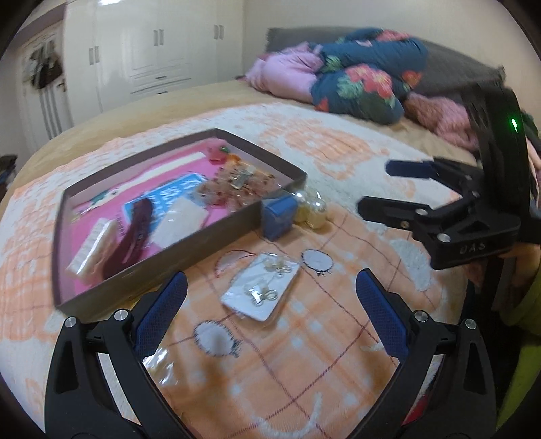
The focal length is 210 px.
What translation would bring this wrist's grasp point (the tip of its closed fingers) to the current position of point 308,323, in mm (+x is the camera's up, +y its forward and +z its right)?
(-46, 9, 29)

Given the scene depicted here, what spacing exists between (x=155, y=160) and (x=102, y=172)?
0.316 feet

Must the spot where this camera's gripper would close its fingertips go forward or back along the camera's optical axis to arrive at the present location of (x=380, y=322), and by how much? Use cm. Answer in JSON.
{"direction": "back", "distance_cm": 5.5}

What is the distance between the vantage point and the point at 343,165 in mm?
333

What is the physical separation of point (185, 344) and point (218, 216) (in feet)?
0.469

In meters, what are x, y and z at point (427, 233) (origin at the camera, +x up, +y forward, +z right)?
(-0.010, 0.091, 0.087)

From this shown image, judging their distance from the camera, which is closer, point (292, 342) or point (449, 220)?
point (449, 220)

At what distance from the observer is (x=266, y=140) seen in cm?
39.3

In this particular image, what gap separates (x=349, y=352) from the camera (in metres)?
0.118

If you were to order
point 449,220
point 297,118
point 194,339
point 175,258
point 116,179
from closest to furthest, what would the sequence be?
point 449,220
point 194,339
point 175,258
point 116,179
point 297,118

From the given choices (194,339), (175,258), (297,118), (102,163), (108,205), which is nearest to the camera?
(194,339)

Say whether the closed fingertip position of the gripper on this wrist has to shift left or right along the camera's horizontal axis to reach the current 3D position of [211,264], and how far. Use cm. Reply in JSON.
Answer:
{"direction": "left", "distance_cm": 5.4}

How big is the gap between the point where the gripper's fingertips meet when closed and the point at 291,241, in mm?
81

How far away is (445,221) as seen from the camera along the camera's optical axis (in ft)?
0.297

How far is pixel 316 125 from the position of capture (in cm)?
49.3

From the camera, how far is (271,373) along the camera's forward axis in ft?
0.359

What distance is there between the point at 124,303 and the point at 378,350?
212 mm

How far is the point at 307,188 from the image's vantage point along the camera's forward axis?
27.2cm

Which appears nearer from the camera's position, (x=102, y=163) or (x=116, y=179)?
(x=116, y=179)

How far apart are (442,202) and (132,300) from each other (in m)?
0.434

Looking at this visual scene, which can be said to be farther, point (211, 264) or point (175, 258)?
point (211, 264)

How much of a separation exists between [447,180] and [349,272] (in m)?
0.134

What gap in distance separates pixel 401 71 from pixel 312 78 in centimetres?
37.5

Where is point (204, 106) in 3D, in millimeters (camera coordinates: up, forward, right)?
(415, 693, -253)

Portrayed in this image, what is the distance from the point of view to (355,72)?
21.58 inches

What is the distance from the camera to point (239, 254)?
0.197 meters

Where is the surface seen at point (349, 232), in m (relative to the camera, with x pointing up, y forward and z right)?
(-0.018, 0.215, 0.087)
